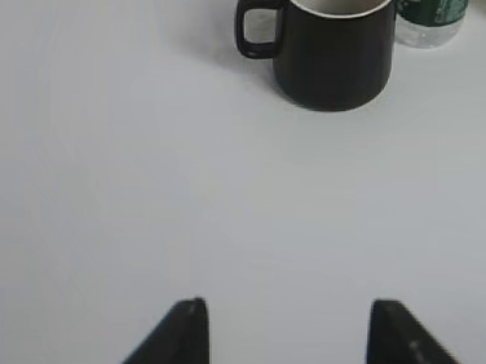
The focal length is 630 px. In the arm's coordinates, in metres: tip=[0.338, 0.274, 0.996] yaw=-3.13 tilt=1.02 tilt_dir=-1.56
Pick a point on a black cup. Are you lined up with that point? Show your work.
Black cup: pixel (331, 49)
Spot straight below the gripper: below the image
Offset right in the image ≈ 0.036 m
Offset up in the image ≈ 0.284 m
Image right, in the arm's axes = (cos(yaw), sin(yaw)) = (cos(-3.13), sin(-3.13)) = (-1.000, -0.012)
Image up, in the arm's axes = (-sin(yaw), cos(yaw)) = (0.012, -1.000)
Move = offset right × image right + offset up × image up = 0.036 × (-1.000, -0.012) + 0.284 × (0.012, -1.000) = (-0.033, -0.284) m
Goal = tip + move = (0.338, 0.274) + (-0.033, -0.284) = (0.305, -0.010) m
Length of the move = √((-0.033)² + (-0.284)²) = 0.286 m
Lined up (within 0.02 m)? 0.286 ≥ 0.02, so no
